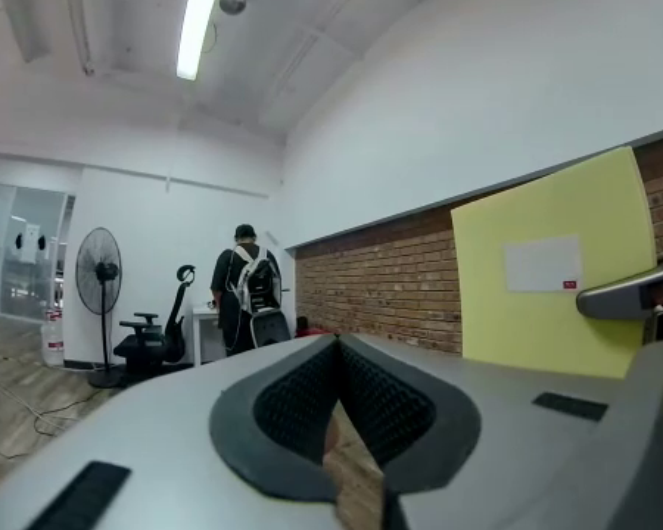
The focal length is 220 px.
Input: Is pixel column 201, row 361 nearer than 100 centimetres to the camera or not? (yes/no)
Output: no
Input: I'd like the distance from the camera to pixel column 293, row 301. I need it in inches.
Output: 112.5 inches
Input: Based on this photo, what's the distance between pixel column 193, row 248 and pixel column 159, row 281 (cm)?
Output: 51.9 centimetres
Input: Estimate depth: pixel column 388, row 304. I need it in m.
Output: 1.568 metres
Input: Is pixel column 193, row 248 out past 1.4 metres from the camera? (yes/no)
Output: yes
